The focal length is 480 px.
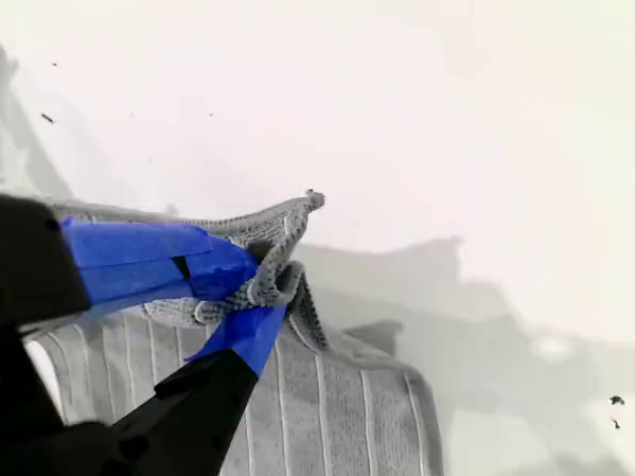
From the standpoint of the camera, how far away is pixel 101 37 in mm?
291

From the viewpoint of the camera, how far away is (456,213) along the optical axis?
0.195 metres

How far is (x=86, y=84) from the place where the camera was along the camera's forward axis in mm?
303

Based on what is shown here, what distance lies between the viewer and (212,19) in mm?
245

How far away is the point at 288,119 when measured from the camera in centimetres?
23.0

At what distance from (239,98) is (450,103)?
0.108m

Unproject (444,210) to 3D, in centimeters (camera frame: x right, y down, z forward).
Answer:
(5.2, -1.1, 19.7)

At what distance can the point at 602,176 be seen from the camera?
0.166m

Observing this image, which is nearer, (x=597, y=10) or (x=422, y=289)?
(x=597, y=10)

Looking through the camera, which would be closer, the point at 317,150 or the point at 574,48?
the point at 574,48

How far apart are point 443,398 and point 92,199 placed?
9.61 inches

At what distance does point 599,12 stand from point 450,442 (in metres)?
0.174

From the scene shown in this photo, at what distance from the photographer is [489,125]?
0.600ft

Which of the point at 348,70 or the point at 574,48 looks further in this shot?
the point at 348,70

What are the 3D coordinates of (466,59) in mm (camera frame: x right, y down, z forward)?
(57, -68, 183)

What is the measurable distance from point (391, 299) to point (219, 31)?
159mm

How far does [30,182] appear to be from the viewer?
34.0 centimetres
